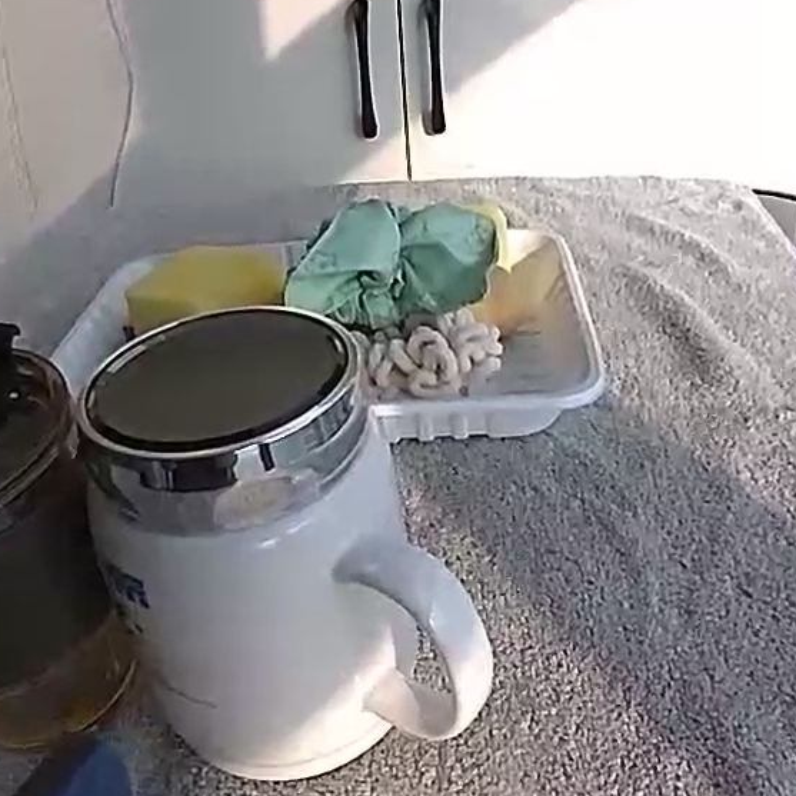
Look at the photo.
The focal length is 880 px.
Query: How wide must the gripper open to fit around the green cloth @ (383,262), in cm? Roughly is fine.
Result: 6
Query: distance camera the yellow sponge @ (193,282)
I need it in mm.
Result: 419
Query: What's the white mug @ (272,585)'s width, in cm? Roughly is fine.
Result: 8
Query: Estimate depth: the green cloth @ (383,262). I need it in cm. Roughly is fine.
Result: 38
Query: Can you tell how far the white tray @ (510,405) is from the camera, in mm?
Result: 361
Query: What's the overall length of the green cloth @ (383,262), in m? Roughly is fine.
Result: 0.09
